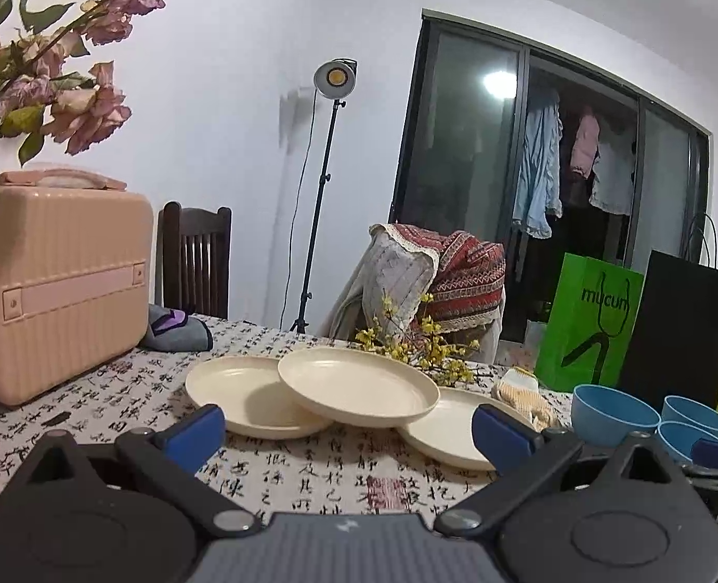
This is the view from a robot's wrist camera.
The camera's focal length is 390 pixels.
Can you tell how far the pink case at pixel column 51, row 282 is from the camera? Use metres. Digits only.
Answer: 0.326
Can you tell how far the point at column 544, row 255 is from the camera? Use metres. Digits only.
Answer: 3.433
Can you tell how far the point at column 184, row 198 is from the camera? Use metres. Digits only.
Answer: 0.967
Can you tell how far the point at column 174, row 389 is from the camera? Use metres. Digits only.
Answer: 0.448
